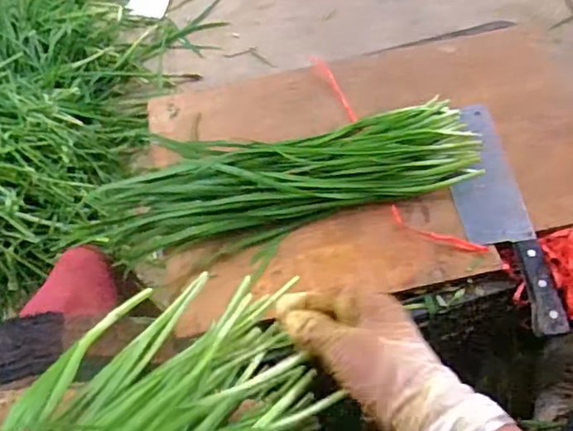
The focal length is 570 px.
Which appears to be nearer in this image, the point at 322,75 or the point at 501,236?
the point at 501,236

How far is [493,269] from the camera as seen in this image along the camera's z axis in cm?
57.9

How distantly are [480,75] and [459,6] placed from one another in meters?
0.52

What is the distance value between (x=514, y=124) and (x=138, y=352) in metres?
0.48

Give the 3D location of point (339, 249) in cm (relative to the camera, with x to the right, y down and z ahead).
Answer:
(5.5, 3.6, 59.2)

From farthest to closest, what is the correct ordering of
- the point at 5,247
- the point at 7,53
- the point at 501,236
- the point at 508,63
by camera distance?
the point at 7,53 → the point at 5,247 → the point at 508,63 → the point at 501,236

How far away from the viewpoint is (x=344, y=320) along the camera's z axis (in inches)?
15.50

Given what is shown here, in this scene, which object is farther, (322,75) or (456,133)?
(322,75)

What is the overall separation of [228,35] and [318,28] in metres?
0.18

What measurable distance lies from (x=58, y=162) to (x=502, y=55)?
2.119 feet

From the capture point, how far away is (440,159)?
0.61m

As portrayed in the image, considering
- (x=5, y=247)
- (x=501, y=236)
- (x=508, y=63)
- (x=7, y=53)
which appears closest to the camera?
(x=501, y=236)

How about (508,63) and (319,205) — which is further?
(508,63)

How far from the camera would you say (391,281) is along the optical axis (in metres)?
0.57

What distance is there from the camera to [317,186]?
60.1 cm

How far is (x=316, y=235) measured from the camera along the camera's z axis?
0.60 meters

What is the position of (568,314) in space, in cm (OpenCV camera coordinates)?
(27.5, 9.7, 55.9)

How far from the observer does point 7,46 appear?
984 millimetres

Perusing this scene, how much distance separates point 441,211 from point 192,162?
27.4 centimetres

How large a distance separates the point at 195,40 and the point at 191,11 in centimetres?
7.7

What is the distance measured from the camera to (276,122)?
678 mm

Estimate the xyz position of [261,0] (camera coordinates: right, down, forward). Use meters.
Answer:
(-0.051, -0.431, 1.150)

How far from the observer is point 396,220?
1.949 feet
